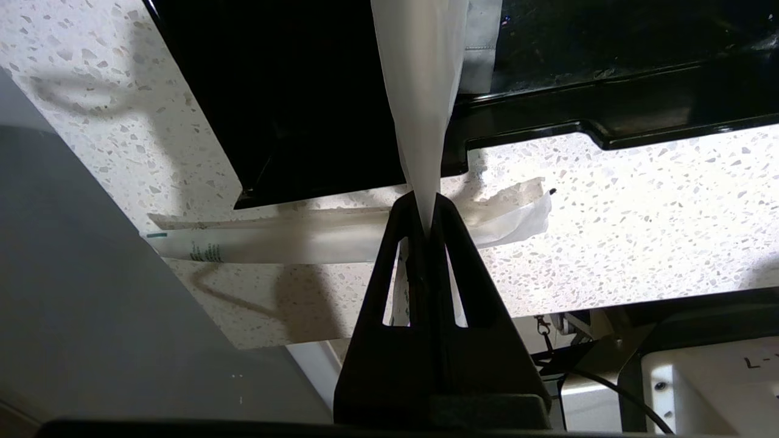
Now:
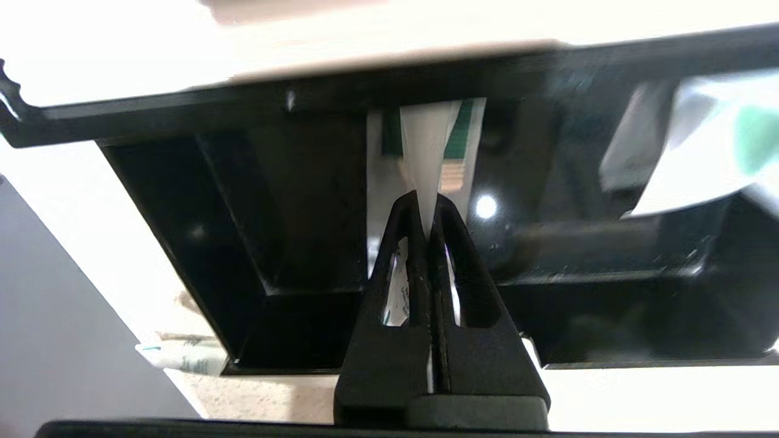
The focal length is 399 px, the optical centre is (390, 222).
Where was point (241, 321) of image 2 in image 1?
[250, 148]
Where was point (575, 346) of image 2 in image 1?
[640, 122]
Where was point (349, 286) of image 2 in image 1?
[368, 116]
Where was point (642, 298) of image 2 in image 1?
[710, 76]
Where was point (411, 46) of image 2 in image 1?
out of view
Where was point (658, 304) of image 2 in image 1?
[731, 77]
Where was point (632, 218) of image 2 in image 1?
out of view
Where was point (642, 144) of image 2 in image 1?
out of view
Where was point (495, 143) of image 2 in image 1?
out of view
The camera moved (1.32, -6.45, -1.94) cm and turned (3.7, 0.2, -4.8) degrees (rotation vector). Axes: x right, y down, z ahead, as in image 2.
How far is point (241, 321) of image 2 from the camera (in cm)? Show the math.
Match in image 1: (250, 148)
Lens distortion: small
With the camera's turn undone = (250, 148) rotated by (-3.7, -0.2, 4.8) degrees = (255, 163)
Shift in y = 163 - 321 = -158 px
Pixels from centre = 163 - 222 = -59 px
Depth = (focal length × move down - pixels from centre × move ahead) / shift = (399 × (-6.45) - (-59) × (-1.94)) / (-158) = (-2573.55 - 114.46) / (-158) = -2688.01 / (-158) = 17.0 cm
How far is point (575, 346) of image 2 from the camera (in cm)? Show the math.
Match in image 1: (640, 122)
Lens distortion: small
With the camera's turn undone = (640, 122) rotated by (-3.7, -0.2, 4.8) degrees = (641, 170)
Shift in y = 170 - 346 = -176 px
Pixels from centre = 170 - 222 = -52 px
Depth = (focal length × move down - pixels from centre × move ahead) / shift = (399 × (-6.45) - (-52) × (-1.94)) / (-176) = (-2573.55 - 100.88) / (-176) = -2674.43 / (-176) = 15.2 cm
